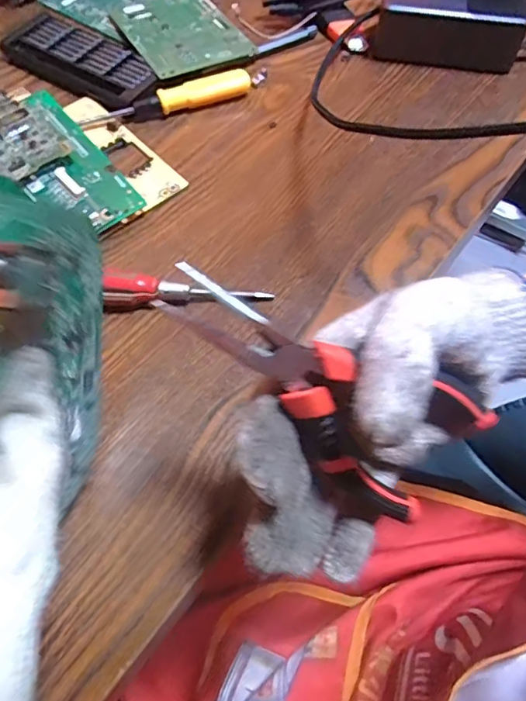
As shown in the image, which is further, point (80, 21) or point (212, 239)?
point (80, 21)

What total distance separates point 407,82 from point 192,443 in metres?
0.375

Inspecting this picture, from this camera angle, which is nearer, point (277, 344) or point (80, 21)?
point (277, 344)

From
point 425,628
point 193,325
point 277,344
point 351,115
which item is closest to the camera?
point 277,344

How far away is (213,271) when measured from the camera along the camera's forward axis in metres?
0.386

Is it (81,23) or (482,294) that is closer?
(482,294)

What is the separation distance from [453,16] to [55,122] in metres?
0.345

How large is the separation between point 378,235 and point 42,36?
358mm

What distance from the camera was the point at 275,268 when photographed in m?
0.387

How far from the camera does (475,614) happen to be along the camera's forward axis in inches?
13.93

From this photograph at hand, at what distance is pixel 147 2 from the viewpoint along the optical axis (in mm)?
521

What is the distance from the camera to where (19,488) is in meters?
0.187

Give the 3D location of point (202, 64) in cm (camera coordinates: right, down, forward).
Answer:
(-5.3, -25.4, 46.8)

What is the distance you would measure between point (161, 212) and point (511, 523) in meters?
0.378

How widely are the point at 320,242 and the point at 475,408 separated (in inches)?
7.82

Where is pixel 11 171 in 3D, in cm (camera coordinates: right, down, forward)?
(-18.3, -13.1, 38.8)

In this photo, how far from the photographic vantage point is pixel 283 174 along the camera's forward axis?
428 millimetres

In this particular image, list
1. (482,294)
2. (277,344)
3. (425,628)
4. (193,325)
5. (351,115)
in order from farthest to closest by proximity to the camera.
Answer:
(351,115) > (425,628) > (193,325) > (482,294) > (277,344)

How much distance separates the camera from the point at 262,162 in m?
0.435

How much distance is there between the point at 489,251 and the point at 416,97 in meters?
0.835

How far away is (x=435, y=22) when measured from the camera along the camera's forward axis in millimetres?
457

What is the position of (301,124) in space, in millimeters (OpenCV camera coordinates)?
(33, -194, 450)

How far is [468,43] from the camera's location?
47.2 centimetres
